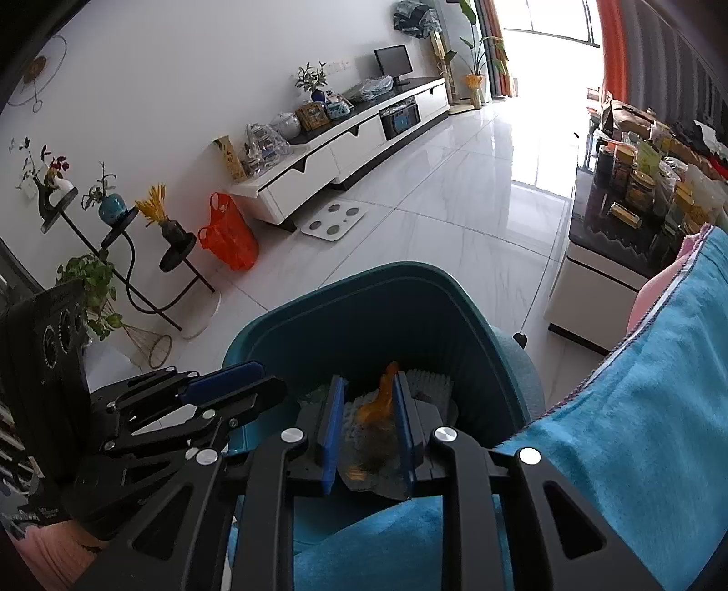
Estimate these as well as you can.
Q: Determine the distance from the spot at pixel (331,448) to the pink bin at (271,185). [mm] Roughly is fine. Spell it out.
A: Not visible
